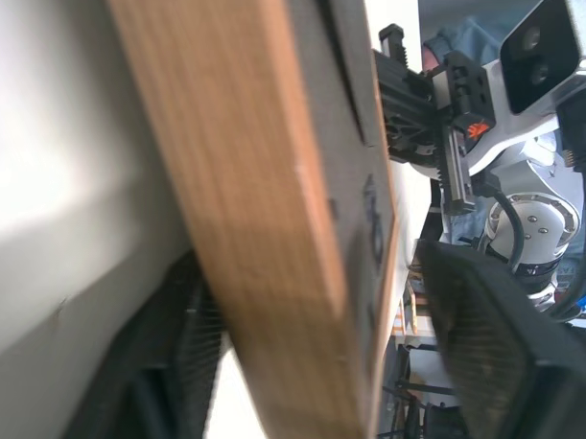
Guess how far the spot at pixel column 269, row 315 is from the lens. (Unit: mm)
around 68 millimeters
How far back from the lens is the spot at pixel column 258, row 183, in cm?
around 6.1 centimeters
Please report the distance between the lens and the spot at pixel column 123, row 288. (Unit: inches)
around 2.7 inches
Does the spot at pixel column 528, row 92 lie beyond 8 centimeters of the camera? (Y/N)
Y
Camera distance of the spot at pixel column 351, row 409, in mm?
around 71 millimeters
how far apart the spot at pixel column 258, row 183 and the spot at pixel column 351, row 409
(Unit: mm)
around 46 millimeters
